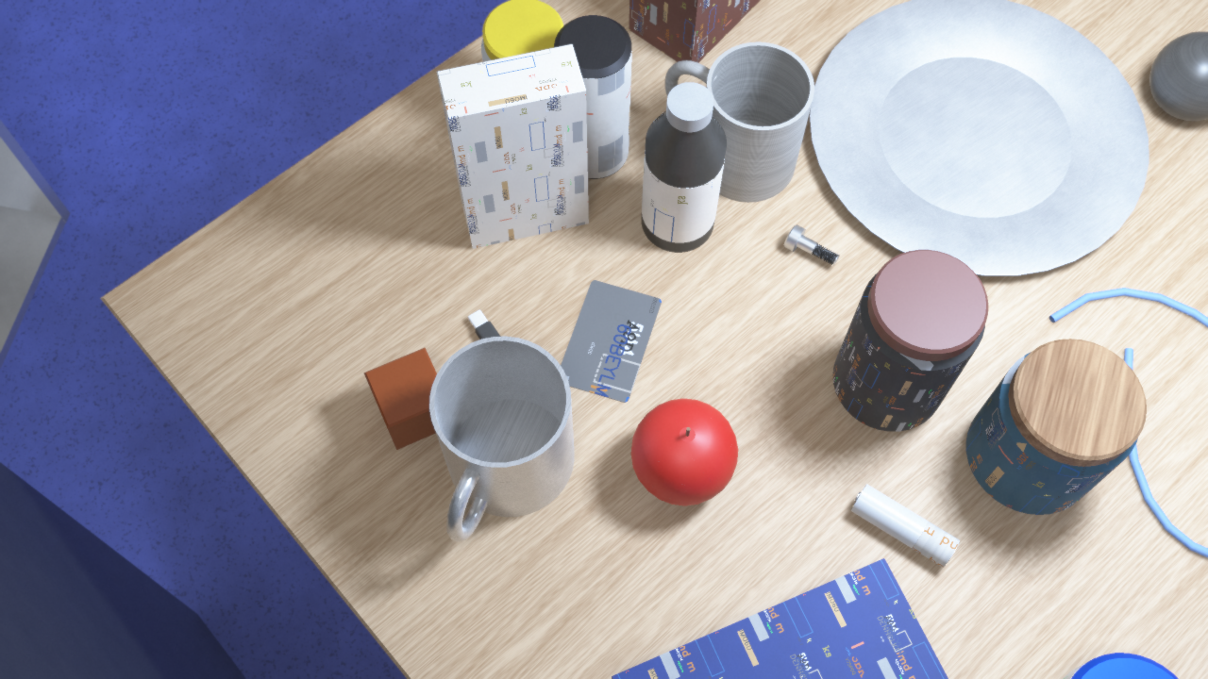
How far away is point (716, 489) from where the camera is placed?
0.817 m

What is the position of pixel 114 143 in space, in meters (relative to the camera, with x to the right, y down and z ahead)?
(-0.684, -0.274, 1.761)

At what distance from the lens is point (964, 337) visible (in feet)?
2.497

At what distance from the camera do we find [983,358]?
900 millimetres

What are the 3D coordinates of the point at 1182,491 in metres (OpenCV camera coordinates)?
(0.394, 0.104, 0.858)

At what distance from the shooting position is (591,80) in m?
0.846

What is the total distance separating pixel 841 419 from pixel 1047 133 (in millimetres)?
295

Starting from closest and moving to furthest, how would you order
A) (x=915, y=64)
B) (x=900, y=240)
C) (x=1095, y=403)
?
(x=1095, y=403)
(x=900, y=240)
(x=915, y=64)

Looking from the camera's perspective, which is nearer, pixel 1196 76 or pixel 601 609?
pixel 601 609

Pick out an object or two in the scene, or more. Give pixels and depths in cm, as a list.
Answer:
- bolt (809, 245): 92.3 cm
- jar (910, 339): 76.0 cm

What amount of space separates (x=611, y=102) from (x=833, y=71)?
0.706 ft

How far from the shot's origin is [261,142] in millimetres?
1762

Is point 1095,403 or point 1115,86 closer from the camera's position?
point 1095,403

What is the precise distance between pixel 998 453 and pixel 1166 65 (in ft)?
1.169

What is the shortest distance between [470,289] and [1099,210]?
0.471 m

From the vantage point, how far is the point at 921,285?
776 mm

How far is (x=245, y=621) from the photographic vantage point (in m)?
1.479

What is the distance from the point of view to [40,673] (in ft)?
2.083
